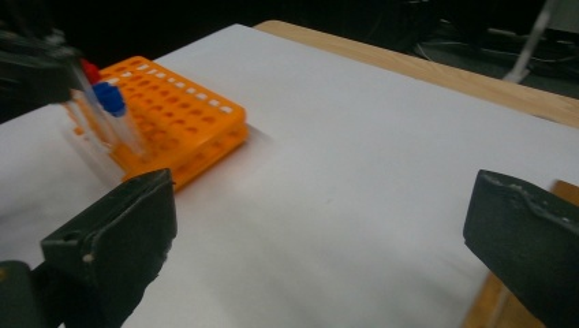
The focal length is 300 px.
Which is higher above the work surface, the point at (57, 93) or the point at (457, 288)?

point at (57, 93)

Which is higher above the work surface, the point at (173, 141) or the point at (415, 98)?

point at (173, 141)

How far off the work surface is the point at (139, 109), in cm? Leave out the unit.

4.5

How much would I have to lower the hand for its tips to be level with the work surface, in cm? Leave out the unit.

13.7

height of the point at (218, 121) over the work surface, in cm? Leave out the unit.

4.7

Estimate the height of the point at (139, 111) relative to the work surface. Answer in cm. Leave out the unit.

4.6

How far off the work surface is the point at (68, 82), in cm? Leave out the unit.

14.9

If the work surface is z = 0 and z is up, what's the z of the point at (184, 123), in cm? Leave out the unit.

4.3

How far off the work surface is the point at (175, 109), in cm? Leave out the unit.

4.6

